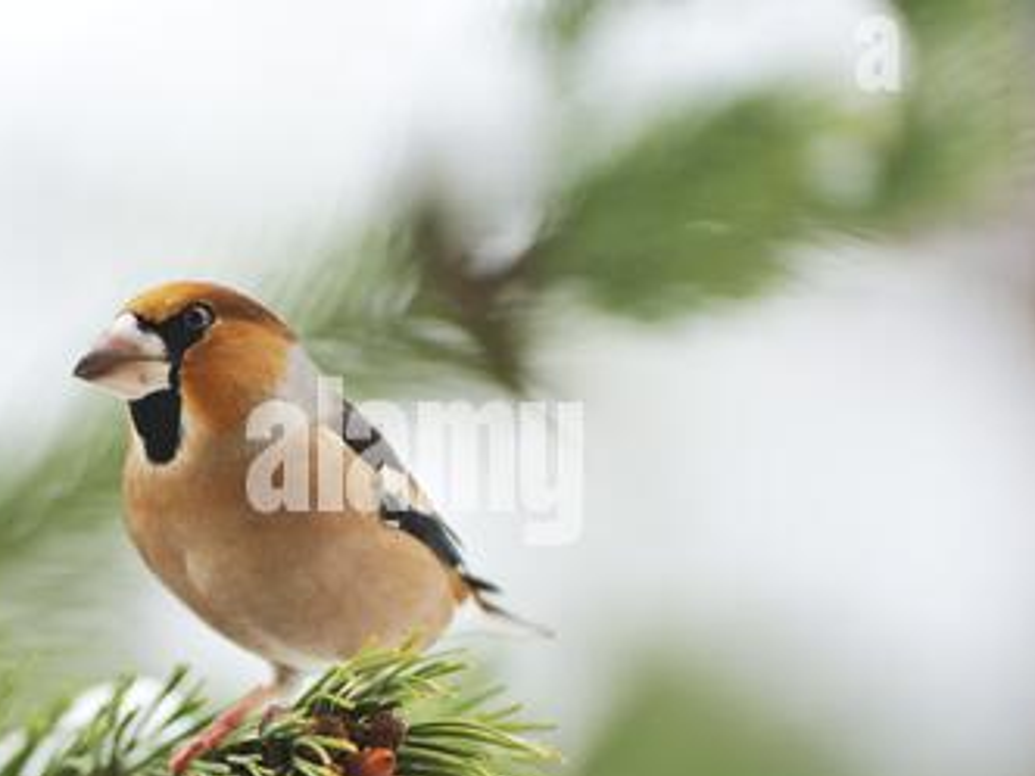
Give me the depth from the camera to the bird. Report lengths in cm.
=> 52.8
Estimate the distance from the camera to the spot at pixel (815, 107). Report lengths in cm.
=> 59.1
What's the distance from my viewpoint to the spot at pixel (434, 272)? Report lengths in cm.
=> 57.2
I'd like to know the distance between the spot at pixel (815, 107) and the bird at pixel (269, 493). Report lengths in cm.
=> 15.5
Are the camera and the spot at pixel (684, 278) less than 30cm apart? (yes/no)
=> No
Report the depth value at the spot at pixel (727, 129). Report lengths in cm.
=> 58.3
